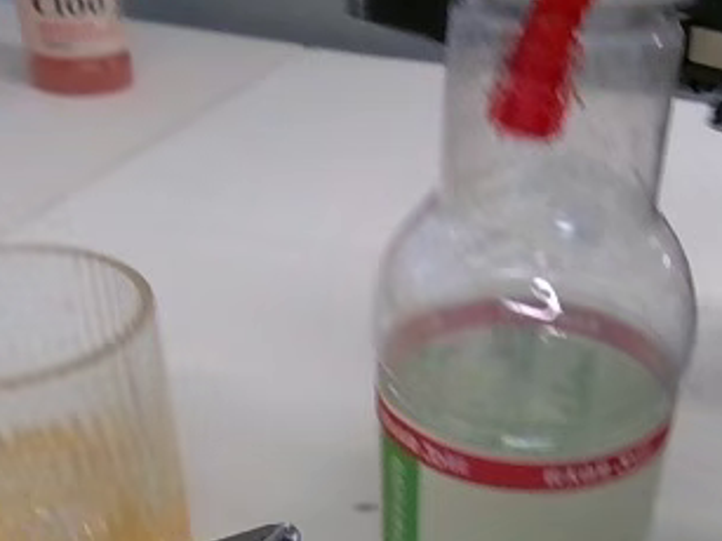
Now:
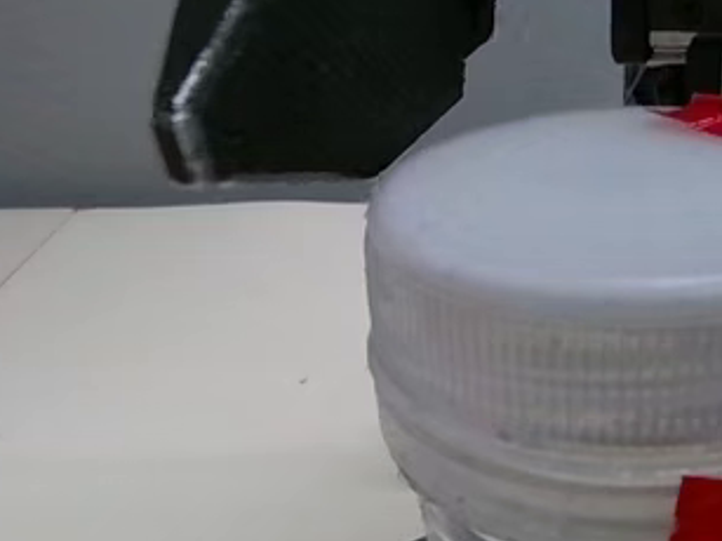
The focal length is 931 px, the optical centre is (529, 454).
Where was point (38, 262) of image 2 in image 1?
[268, 79]
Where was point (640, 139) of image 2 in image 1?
out of view
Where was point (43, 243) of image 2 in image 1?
[275, 66]
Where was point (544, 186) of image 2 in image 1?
out of view
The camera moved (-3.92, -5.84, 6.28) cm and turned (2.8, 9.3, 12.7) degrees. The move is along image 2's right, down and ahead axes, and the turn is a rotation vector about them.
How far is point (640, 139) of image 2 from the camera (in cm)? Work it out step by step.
Match in image 1: out of view, so can't triangulate
Estimated depth ≈ 6.8 cm
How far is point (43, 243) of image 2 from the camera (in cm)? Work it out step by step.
Match in image 1: (275, 66)
Lens distortion: small
Without the rotation = (275, 66) rotated by (-2.8, -9.3, -12.7) degrees = (31, 179)
Shift in y = 179 − 243 = -64 px
Pixels from centre = 179 − 454 = -275 px
Depth = (focal length × move down − pixels from centre × move ahead) ÷ shift = (931 × (-5.84) − (-275) × 6.28) ÷ (-64) = (-5437.04 − (-1727)) ÷ (-64) = -3710.04 ÷ (-64) = 58.0 cm
